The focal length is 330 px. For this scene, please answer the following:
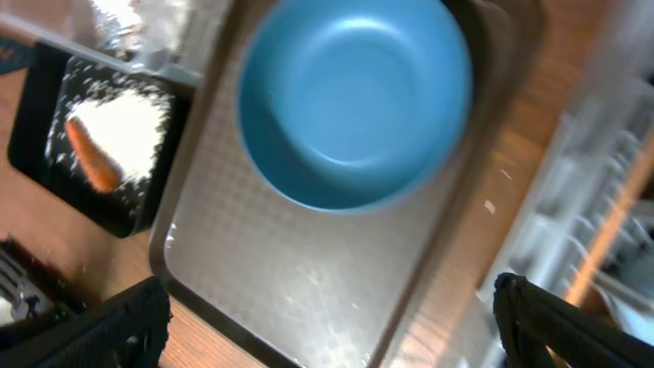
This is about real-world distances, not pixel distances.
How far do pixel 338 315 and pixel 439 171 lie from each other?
0.167m

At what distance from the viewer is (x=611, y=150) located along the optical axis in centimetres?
19.9

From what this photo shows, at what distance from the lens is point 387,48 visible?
0.996ft

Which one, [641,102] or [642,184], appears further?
[642,184]

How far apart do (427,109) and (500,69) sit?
0.068 meters

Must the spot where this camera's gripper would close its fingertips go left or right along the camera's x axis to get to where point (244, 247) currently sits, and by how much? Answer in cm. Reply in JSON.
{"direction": "left", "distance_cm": 8.6}

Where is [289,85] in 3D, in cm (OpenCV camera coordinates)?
(-3.5, -9.9, 33.8)

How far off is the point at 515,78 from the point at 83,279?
574 millimetres

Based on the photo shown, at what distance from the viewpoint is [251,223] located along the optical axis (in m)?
0.359

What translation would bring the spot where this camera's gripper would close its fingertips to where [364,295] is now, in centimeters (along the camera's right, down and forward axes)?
(3.8, 7.3, 21.9)

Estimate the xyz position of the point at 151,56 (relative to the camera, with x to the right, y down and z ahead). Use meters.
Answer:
(-0.157, -0.115, 0.301)

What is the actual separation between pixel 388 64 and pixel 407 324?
0.236 metres

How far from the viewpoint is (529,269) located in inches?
8.33

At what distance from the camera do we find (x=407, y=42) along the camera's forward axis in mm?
291

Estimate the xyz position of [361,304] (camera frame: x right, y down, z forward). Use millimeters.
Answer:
(35, 116, 314)

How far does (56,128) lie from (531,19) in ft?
1.978

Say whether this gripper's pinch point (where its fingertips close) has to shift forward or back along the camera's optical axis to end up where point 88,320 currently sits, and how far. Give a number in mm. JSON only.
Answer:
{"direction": "back", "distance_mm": 27}

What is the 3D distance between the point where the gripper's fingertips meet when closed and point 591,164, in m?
0.195

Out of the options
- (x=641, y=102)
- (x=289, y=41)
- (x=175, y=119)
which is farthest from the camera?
(x=175, y=119)

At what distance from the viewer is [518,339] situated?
0.084 metres

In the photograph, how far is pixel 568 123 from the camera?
225mm

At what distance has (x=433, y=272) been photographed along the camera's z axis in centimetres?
28.6

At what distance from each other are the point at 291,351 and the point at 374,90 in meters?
0.274

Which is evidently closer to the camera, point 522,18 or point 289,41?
point 522,18

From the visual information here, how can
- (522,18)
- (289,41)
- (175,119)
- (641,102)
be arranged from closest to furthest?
(641,102) < (522,18) < (289,41) < (175,119)

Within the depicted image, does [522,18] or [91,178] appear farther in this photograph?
[91,178]

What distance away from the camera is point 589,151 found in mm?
199
